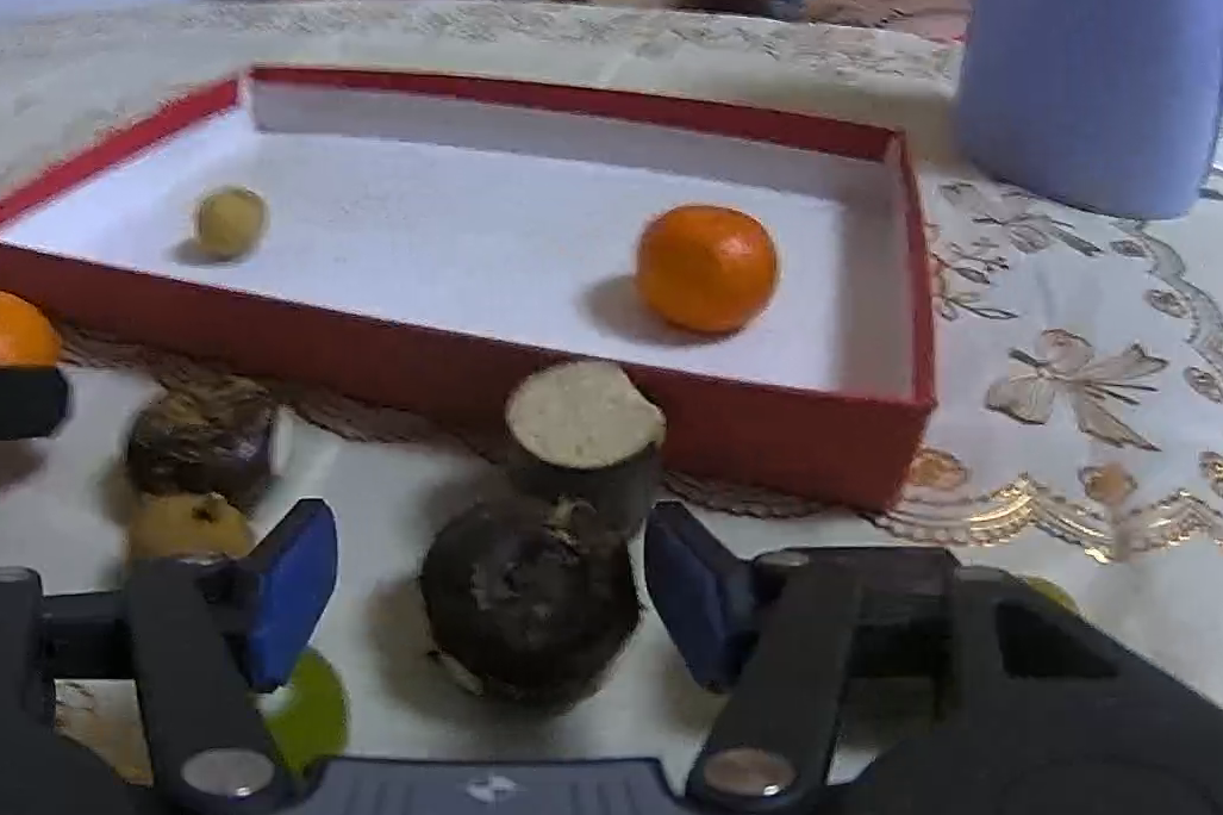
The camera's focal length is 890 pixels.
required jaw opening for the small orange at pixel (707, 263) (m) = 0.043
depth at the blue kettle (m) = 0.325
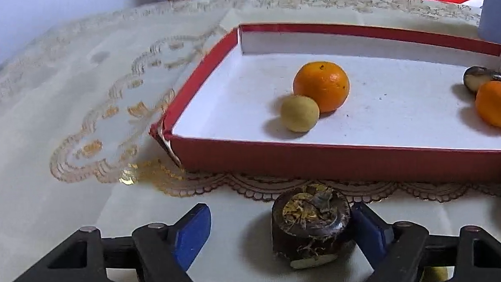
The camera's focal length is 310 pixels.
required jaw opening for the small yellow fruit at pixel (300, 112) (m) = 0.027
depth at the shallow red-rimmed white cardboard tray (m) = 0.230
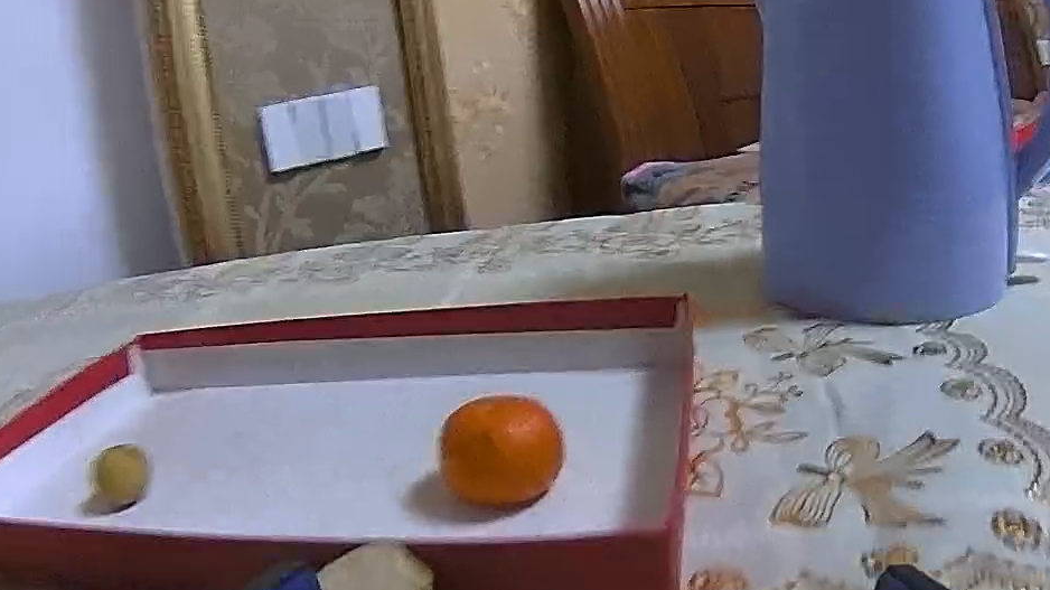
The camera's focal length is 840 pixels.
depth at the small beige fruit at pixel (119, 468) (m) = 0.309
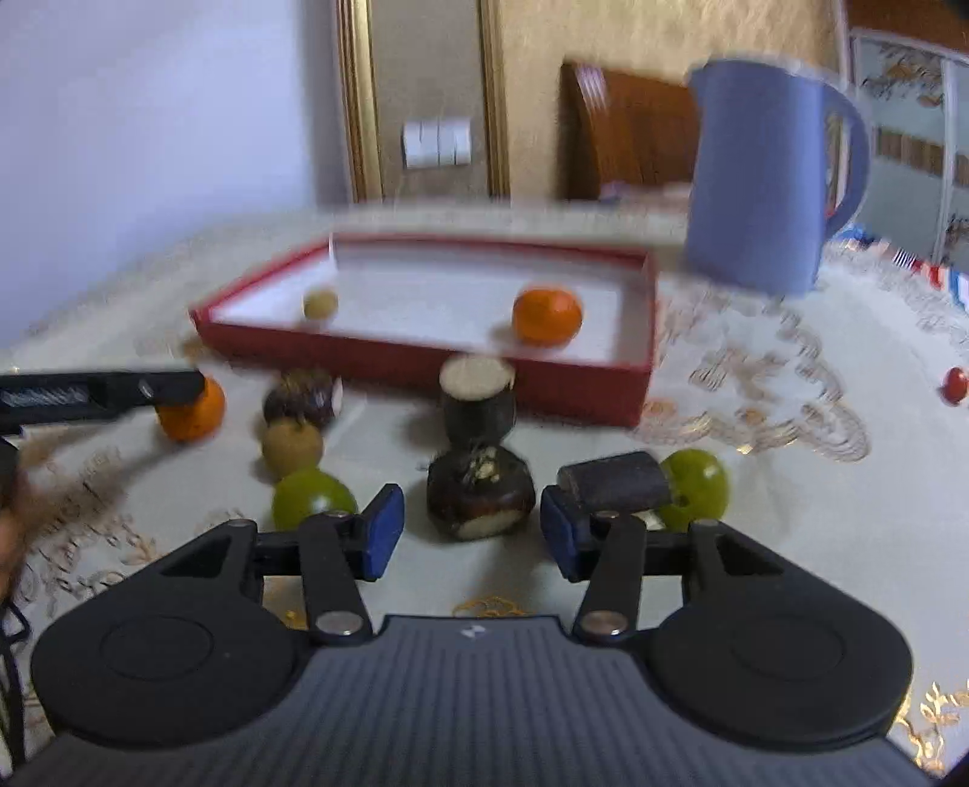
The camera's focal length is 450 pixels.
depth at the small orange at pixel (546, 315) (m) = 0.266
